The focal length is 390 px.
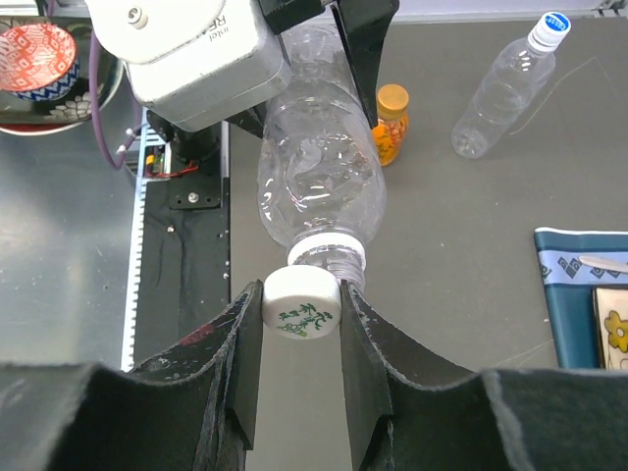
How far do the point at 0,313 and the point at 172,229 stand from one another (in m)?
0.23

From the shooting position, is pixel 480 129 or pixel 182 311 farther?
pixel 480 129

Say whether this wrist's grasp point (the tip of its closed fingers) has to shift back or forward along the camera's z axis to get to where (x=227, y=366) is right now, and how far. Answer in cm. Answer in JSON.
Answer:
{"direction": "back", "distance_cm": 7.0}

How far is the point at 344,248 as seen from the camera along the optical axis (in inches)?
5.92

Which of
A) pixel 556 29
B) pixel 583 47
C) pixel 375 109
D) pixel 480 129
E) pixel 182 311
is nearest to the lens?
pixel 375 109

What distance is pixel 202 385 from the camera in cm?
6.1

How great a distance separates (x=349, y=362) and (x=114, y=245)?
0.47m

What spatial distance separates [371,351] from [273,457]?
0.41 m

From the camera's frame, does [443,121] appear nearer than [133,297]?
No

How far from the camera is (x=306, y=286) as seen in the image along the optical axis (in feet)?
0.43

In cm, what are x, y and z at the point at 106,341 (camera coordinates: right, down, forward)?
(-25.2, 12.5, 46.3)

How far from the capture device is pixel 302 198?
0.16 meters

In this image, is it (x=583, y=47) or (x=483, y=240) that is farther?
(x=583, y=47)

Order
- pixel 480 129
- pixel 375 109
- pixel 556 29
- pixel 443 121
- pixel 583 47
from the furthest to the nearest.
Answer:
pixel 583 47
pixel 443 121
pixel 480 129
pixel 556 29
pixel 375 109

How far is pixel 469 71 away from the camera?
0.63 m

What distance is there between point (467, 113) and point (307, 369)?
39.8 centimetres

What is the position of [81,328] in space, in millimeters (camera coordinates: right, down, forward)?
(-284, 110, 467)

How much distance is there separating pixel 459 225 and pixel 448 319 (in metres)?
0.13

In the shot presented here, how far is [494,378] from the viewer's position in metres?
0.04

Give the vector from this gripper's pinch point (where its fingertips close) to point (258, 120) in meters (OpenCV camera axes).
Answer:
(-0.028, -0.087, 0.068)

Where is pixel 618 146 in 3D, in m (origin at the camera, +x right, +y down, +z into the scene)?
(0.470, -0.142, 0.587)

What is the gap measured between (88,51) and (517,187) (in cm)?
64.8

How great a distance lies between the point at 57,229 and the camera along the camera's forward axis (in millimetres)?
509

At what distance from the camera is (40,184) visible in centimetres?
53.0

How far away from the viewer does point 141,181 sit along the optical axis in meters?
0.54

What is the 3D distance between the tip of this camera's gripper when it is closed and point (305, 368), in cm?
34.2

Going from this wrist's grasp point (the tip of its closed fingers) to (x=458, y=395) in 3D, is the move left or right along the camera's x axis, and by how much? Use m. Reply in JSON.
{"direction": "right", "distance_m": 0.019}
